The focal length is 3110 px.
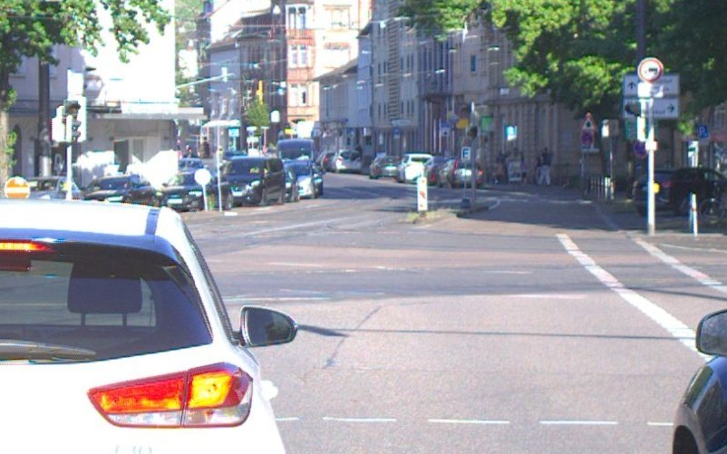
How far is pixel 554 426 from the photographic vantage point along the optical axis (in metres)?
20.1

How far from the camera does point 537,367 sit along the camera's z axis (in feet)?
85.2

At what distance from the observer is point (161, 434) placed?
817cm

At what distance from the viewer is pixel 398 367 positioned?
84.2ft
